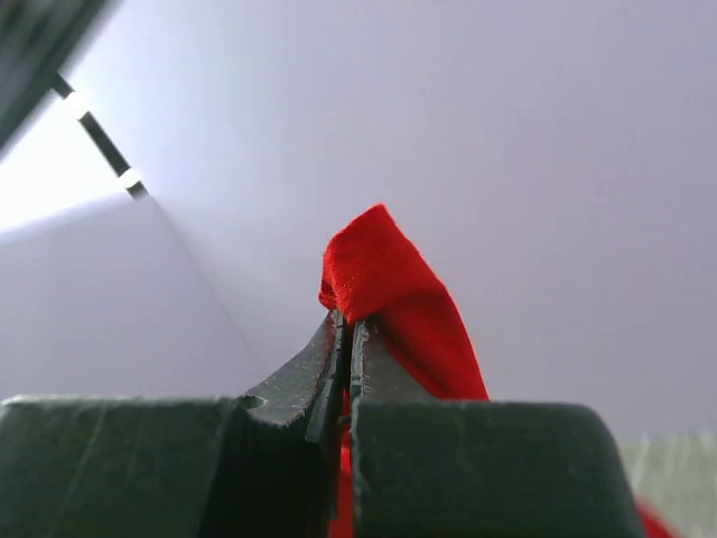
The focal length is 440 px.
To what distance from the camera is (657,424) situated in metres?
0.786

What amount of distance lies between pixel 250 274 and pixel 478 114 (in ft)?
2.095

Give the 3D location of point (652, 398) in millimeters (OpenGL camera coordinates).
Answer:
(503, -233, -770)

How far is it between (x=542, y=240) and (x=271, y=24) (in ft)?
1.967

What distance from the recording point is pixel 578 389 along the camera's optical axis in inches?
32.35

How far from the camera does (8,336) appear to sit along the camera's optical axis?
767 millimetres

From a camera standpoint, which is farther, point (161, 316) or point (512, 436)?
point (161, 316)

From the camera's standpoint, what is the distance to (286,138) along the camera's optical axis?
85.5cm

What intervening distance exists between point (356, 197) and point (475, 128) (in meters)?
0.257

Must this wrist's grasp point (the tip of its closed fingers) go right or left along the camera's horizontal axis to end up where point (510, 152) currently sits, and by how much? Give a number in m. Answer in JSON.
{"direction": "right", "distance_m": 0.233}

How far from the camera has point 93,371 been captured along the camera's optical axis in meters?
0.861

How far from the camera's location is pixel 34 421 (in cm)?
3.3

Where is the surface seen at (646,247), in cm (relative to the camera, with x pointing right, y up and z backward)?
(43.2, 3.0, -67.5)

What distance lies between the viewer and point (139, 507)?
0.096 feet

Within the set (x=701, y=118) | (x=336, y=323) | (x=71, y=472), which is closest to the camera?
(x=71, y=472)

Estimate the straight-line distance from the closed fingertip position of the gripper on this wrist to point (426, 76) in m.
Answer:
0.649

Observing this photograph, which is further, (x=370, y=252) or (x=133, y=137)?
(x=133, y=137)

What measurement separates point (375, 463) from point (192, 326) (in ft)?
3.687

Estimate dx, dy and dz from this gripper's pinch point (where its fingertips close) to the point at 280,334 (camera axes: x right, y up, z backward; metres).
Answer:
(-0.212, -0.151, -0.955)

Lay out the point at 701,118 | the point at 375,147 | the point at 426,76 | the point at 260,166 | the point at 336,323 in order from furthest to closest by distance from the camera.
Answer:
the point at 260,166, the point at 375,147, the point at 426,76, the point at 701,118, the point at 336,323

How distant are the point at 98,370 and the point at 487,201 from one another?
814 millimetres

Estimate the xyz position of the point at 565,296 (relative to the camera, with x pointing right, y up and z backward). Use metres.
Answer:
(0.342, -0.052, -0.760)

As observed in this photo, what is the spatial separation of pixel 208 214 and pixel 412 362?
974mm

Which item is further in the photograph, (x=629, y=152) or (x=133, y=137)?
(x=133, y=137)

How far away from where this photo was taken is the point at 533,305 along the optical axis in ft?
2.595

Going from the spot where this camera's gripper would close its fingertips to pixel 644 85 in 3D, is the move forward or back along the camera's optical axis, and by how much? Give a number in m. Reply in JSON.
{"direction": "forward", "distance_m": 0.445}

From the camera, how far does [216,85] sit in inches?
34.09
